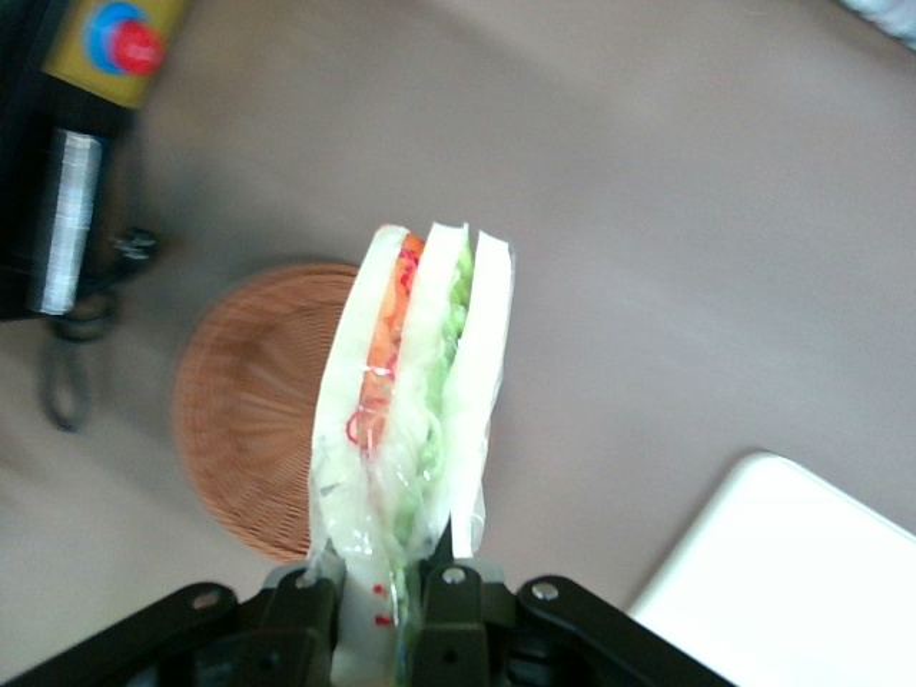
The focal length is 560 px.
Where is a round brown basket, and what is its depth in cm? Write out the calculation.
Location: (255, 357)
Edges: (230, 531), (275, 269)
Size in pixels = √((275 − 230)² + (531 − 269)²) = 266 px
True size ≈ 25.6 cm
Distance = focal length × true size / size in pixels = 560 × 25.6 / 266 = 53.9 cm
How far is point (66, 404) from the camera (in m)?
0.579
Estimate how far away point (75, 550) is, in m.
0.602
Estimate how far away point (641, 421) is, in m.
0.549
